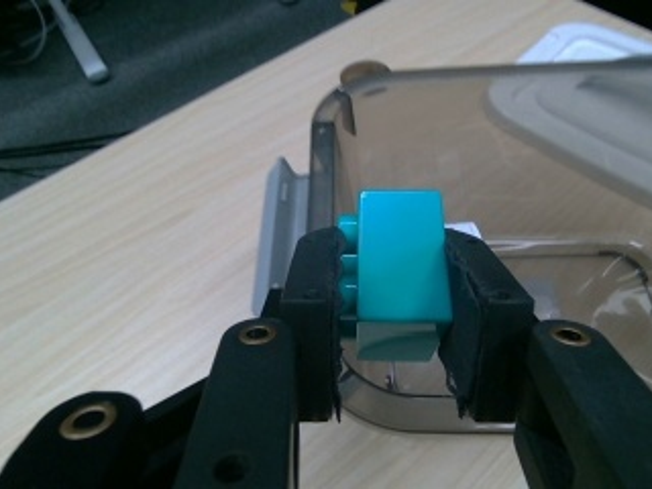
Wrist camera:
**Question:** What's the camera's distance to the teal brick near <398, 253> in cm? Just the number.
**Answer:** 9.7

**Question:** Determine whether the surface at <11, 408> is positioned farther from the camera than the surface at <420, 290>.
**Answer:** yep

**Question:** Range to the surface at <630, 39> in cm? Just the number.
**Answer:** 40.1

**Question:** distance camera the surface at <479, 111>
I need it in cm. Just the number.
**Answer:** 23.2

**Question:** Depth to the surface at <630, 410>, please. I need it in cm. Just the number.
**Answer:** 5.4

